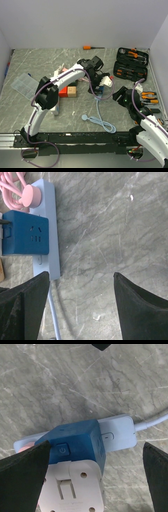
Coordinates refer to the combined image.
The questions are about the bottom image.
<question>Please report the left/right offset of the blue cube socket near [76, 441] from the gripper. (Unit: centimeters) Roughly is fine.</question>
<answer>left by 2 cm</answer>
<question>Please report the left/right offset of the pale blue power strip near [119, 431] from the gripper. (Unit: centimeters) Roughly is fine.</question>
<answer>right by 3 cm</answer>
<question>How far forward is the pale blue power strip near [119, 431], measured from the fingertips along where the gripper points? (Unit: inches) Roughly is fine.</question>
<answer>roughly 2 in</answer>
